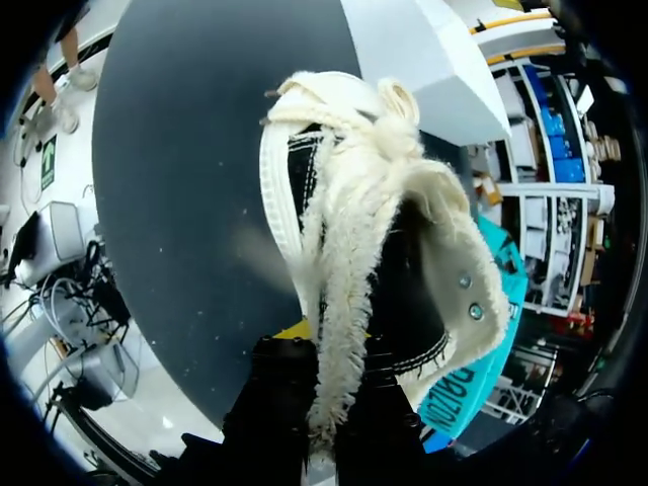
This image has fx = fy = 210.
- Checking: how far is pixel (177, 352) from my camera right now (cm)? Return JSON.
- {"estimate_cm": 16.1}
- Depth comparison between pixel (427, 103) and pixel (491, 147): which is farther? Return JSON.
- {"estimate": "pixel (491, 147)"}
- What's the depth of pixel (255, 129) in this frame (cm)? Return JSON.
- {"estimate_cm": 19.1}
